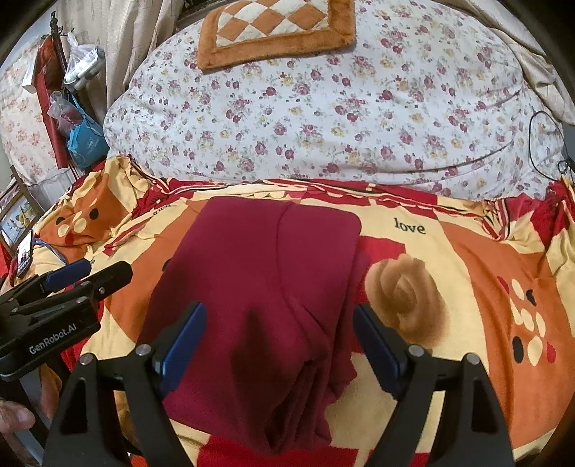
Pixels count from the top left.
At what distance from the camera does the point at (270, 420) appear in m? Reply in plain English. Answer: It's roughly 0.110 m from the lens.
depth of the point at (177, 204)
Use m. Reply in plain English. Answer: Roughly 0.450 m from the viewpoint.
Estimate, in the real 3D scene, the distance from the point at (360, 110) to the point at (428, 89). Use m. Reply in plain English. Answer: Best guess: 0.178 m.
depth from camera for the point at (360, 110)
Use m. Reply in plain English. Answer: Close to 0.363 m.
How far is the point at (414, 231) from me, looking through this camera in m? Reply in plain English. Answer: 0.280 m.
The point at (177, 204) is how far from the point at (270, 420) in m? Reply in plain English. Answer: Around 0.454 m, point to point.
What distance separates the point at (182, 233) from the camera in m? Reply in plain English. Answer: 0.357 m from the camera.
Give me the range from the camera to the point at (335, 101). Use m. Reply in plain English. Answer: Its depth is about 0.380 m.
